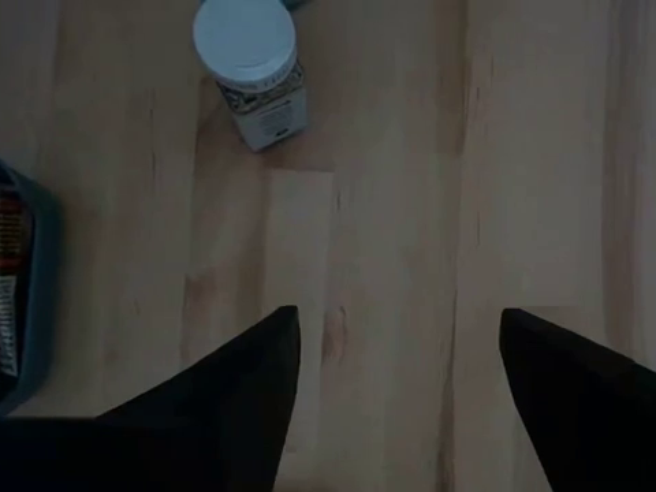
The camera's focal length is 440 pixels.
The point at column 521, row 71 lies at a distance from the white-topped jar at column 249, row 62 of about 22.0cm.
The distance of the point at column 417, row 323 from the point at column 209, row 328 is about 13.9cm.
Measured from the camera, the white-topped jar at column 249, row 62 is 20.0cm away.
